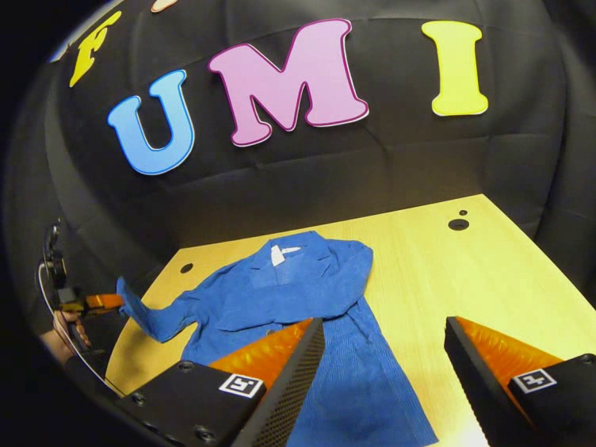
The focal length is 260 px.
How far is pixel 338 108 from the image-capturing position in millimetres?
527

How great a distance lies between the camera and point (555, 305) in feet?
0.74

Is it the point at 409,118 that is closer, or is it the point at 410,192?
the point at 409,118

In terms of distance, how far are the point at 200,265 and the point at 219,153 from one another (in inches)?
14.99

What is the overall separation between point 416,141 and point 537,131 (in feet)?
1.28

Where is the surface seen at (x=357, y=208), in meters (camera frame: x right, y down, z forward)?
(0.168, -0.050, 0.710)

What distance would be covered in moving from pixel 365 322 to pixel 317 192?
1.404 ft

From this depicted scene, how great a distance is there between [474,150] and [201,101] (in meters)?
0.74

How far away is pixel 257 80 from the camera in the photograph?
0.51 metres

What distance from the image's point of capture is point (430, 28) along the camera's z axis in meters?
0.35

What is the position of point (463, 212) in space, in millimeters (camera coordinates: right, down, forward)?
(437, -33, 571)

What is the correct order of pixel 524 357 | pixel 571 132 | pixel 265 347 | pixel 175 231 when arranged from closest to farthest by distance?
1. pixel 524 357
2. pixel 265 347
3. pixel 571 132
4. pixel 175 231

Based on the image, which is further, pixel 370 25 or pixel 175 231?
pixel 175 231

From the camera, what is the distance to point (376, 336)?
1.115 ft

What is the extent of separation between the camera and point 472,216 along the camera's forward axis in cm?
53.8

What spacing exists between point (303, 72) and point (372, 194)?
412mm

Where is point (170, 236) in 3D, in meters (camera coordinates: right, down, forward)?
(-0.495, 0.058, 0.881)

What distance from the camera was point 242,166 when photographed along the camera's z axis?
66.7 centimetres

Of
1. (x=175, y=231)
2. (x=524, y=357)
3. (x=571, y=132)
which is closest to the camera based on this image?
(x=524, y=357)

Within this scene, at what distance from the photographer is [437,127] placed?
0.51m

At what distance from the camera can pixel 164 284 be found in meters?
0.71

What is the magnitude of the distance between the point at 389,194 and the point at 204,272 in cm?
59.8

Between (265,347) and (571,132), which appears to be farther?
(571,132)
